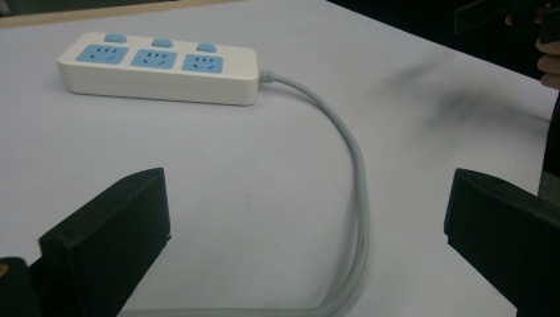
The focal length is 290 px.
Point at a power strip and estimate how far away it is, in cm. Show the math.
Location: (122, 65)
Edges: (57, 60), (258, 75)
Size in the image = sqrt((258 - 57)^2 + (75 - 60)^2) = 202 px
Actual size: about 16.4 cm
Distance from the camera = focal length * actual size / size in the image = 290 * 16.4 / 202 = 23.5 cm
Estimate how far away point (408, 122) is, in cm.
30.6
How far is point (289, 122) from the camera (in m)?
0.272
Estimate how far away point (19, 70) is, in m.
0.262
